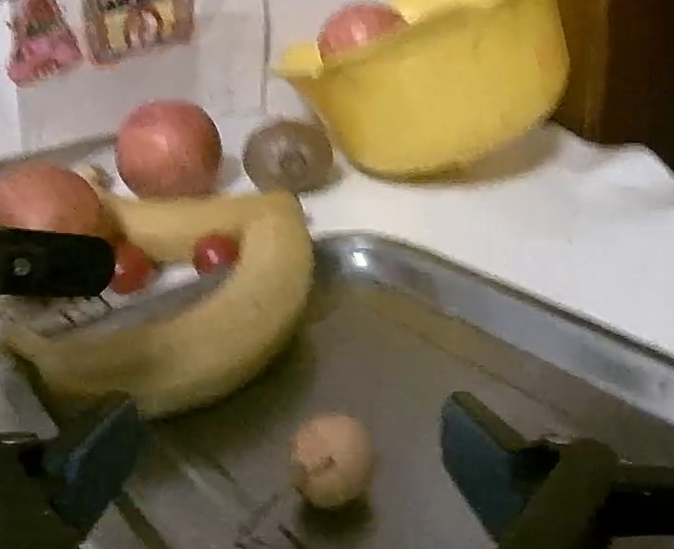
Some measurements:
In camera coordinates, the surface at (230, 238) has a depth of 35.4 centimetres.
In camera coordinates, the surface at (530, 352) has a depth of 29.4 centimetres.
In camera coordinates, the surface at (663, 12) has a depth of 56.7 centimetres.
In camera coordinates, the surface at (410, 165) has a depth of 44.0 centimetres.
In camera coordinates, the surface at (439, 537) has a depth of 20.7 centimetres.
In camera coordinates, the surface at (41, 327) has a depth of 31.7 centimetres.
